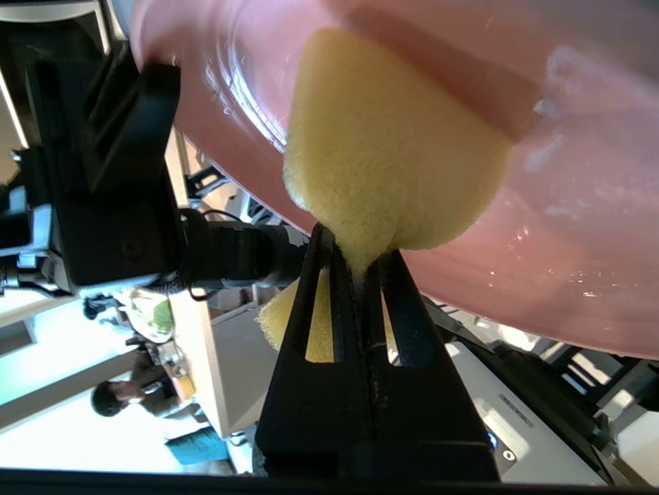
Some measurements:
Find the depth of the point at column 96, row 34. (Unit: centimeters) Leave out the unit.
120.9
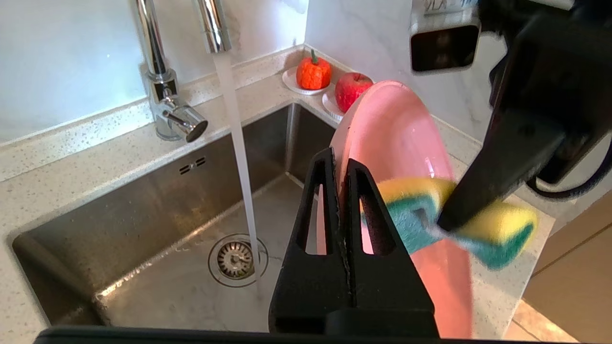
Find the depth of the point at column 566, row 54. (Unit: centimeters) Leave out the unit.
14.3
